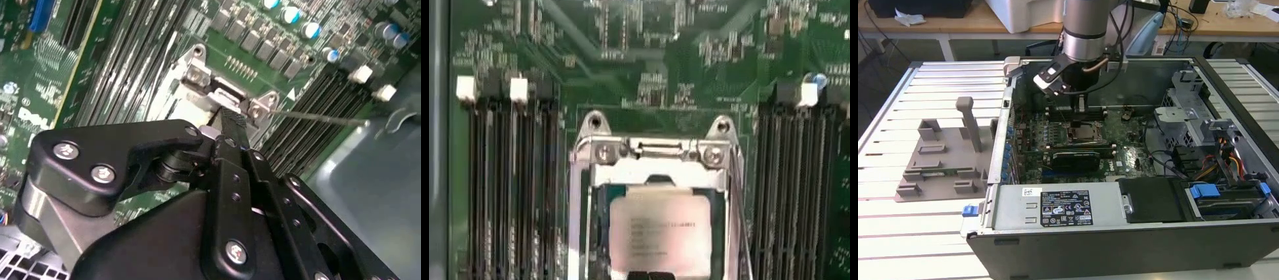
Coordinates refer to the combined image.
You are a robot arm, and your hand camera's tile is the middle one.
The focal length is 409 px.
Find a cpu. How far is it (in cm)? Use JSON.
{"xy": [662, 233], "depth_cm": 17.4}
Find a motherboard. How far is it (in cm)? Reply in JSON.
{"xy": [637, 35], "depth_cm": 17.7}
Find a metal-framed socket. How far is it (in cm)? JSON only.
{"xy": [651, 152], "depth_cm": 17.4}
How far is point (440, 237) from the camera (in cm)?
17.5
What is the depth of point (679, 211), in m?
0.174
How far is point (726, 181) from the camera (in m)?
0.179
